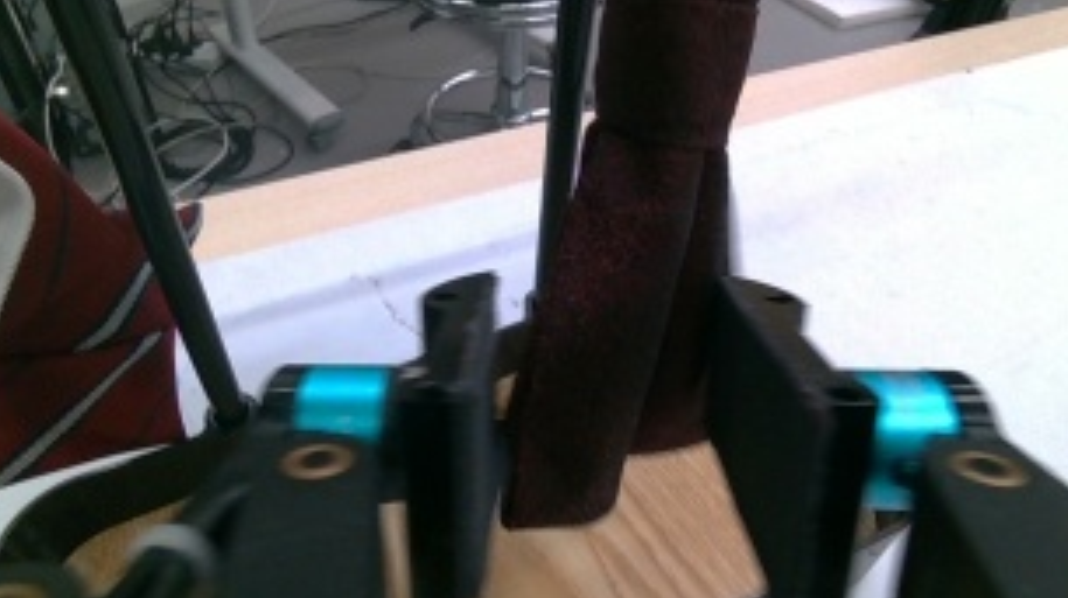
1. The dark red cloth strap near (674,40): how wide?
1.7 centimeters
2. Please report the distance between the lens and the dark red cloth strap near (674,40).
8.7 centimeters
